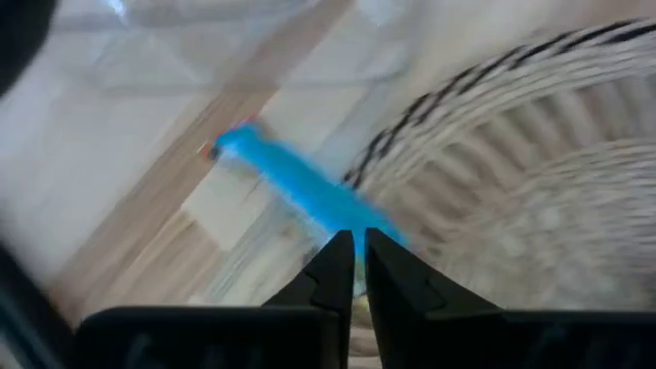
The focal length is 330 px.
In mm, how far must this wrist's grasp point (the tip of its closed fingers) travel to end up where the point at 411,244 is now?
79

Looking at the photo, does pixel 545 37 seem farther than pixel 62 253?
No

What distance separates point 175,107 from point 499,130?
7.78 inches

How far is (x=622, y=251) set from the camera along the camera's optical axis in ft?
0.529

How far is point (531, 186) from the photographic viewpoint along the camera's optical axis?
17.2cm

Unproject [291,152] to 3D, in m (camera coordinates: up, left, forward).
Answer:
(0.020, 0.022, 0.187)

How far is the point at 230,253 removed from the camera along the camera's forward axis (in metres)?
0.202

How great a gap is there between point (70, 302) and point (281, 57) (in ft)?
0.690

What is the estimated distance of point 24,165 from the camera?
23.2 cm

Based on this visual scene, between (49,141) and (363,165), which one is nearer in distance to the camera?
(363,165)

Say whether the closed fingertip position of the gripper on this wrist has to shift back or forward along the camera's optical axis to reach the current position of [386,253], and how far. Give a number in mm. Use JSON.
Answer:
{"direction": "back", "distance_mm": 24}

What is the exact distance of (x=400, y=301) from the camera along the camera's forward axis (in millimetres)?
68

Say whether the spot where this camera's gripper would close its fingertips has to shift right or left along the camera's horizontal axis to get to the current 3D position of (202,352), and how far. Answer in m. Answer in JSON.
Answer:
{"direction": "left", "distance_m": 0.024}

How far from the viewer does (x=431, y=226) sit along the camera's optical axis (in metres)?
0.179

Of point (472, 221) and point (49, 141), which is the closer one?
point (472, 221)

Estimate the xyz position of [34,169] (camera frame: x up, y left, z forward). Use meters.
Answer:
(0.013, 0.208, 0.230)

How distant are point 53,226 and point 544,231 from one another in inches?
11.92

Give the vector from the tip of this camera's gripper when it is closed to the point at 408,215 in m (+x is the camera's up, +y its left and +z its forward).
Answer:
(0.004, -0.032, 0.072)

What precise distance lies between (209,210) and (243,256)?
3.6 cm

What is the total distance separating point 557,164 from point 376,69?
111 millimetres

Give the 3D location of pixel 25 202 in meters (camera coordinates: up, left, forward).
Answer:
(-0.010, 0.213, 0.229)

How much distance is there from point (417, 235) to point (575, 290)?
8.1cm

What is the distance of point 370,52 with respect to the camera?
0.199m

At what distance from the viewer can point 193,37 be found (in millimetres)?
220

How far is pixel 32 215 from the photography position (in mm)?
227
